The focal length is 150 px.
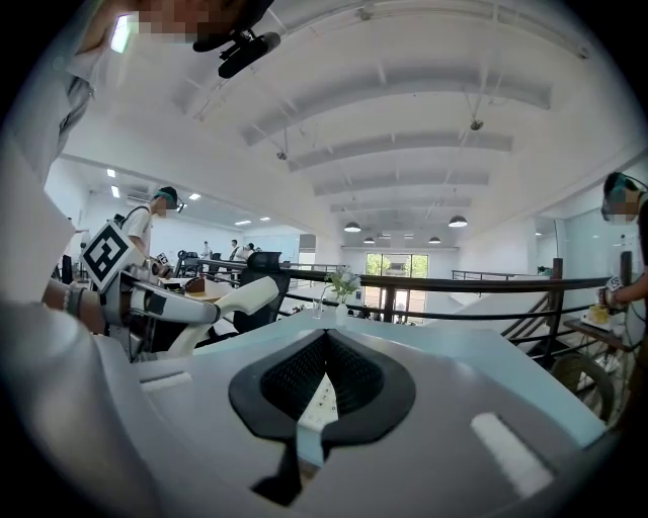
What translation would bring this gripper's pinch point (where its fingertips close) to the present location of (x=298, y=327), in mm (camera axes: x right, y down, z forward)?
(-135, 314, 627)

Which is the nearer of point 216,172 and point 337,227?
point 216,172

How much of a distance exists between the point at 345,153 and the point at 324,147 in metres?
0.534

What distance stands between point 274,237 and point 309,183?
2.467 meters

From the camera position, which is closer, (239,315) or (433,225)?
(239,315)

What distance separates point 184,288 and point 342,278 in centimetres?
133.8

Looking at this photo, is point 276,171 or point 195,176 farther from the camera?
point 276,171

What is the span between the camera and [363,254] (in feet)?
22.562

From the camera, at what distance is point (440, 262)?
542.7cm

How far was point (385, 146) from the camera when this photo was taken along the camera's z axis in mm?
2894

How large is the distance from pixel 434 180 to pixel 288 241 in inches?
215.26

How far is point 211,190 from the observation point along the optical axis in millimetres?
2520

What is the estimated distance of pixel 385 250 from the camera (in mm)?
6581

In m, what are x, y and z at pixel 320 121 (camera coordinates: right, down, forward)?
(-0.107, -2.625, 2.431)

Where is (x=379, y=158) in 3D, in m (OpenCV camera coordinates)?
(1.357, -2.487, 3.401)

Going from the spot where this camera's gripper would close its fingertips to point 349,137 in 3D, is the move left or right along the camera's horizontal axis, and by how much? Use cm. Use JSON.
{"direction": "right", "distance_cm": 53.4}

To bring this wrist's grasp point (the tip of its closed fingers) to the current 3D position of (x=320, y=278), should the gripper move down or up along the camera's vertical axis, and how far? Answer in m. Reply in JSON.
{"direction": "down", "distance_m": 0.119}

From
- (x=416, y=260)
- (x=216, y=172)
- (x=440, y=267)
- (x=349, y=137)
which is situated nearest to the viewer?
(x=216, y=172)

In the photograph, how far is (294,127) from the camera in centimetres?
243.9

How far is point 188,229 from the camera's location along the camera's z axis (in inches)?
162.22

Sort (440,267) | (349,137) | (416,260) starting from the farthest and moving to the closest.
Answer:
(416,260) > (440,267) > (349,137)

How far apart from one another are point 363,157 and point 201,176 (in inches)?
144.96

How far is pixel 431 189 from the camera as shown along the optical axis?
157.05 inches

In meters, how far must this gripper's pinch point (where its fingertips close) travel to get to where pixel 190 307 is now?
0.139

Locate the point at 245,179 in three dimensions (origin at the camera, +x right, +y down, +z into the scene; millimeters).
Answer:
(-1869, -1773, 3105)

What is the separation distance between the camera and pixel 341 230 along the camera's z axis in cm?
676.4

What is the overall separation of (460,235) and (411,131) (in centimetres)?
467.5
